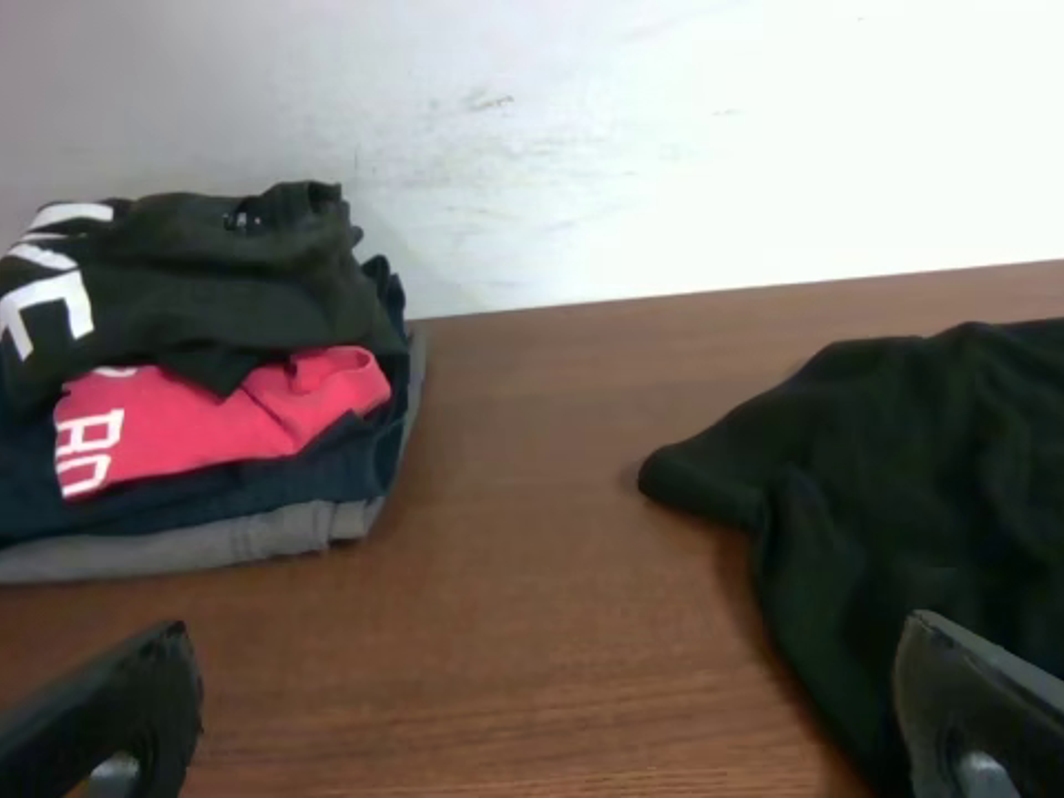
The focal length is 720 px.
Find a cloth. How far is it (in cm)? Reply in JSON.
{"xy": [142, 424], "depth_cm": 35.8}
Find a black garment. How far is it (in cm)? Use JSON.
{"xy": [218, 287], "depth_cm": 38.0}
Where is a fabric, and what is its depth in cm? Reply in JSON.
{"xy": [5, 508], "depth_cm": 35.9}
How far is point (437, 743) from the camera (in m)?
0.273
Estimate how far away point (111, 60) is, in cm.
52.5
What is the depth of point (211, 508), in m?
0.361
